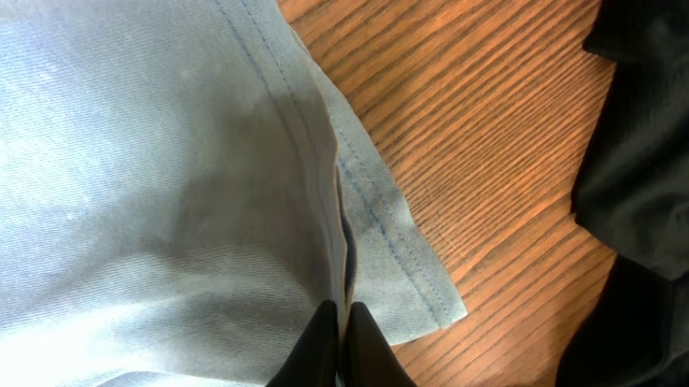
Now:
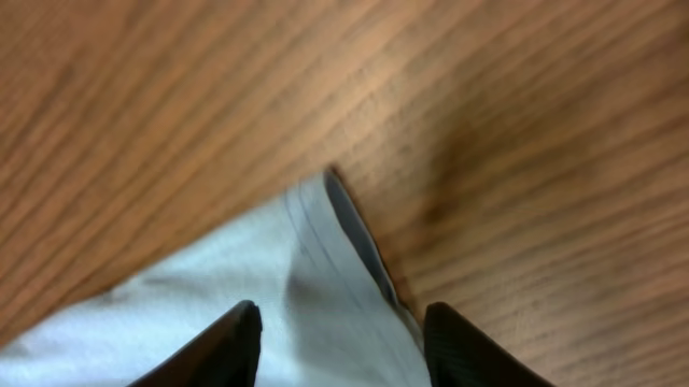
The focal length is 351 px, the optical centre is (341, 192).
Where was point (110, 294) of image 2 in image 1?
out of view
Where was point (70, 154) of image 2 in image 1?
out of view
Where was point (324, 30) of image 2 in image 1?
out of view
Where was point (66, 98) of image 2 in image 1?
out of view
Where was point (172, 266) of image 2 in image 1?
out of view
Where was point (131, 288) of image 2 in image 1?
out of view
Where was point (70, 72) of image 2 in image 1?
out of view
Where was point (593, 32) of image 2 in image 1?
out of view
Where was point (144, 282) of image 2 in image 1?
out of view
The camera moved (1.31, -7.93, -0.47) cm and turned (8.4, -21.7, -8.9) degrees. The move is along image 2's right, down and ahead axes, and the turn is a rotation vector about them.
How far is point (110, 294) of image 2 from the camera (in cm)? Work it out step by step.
In image 1: out of view, so can't triangulate
Depth by eye ≈ 15.9 cm
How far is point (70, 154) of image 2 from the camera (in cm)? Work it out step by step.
In image 1: out of view, so can't triangulate
Depth by eye ≈ 14.9 cm
